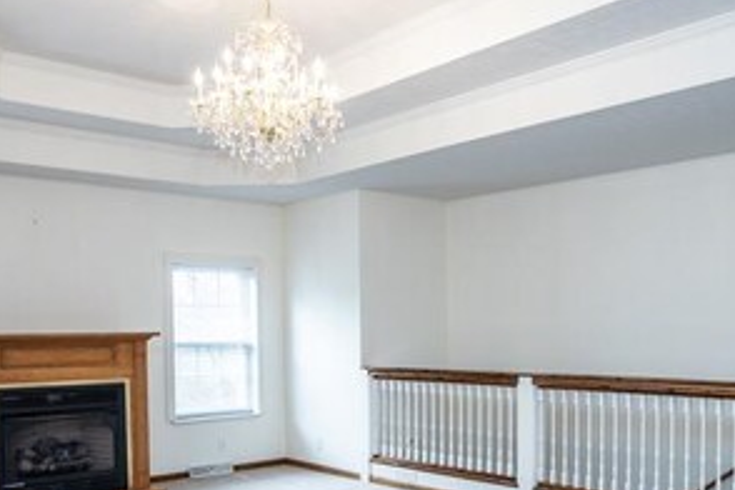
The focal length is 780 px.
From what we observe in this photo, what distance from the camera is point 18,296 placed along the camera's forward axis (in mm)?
6826

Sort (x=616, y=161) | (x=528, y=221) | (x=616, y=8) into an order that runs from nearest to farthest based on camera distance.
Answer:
(x=616, y=8) < (x=616, y=161) < (x=528, y=221)

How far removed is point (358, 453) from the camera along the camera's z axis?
284 inches

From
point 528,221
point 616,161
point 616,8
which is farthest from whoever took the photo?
point 528,221

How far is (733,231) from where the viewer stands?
19.3 feet

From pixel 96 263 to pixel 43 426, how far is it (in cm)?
156

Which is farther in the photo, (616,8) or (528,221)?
(528,221)

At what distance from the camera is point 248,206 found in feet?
26.9

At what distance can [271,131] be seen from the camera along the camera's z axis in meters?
4.04

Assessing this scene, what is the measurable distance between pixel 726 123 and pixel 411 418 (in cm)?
365

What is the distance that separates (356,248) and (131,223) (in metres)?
2.09

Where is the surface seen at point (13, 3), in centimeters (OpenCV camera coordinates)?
(-195, -132, 463)

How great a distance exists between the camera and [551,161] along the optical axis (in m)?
6.24

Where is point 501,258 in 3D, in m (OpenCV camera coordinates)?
(1.36, 0.15, 7.74)

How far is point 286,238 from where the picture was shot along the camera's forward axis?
27.4ft

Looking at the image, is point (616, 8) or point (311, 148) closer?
point (616, 8)

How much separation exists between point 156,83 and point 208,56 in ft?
2.98

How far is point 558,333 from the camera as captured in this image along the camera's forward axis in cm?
716

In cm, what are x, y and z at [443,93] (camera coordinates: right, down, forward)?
(55, -104, 550)

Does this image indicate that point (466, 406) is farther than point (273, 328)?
No

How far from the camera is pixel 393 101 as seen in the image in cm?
566

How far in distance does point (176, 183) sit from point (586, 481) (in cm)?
436

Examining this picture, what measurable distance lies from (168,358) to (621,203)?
4415mm
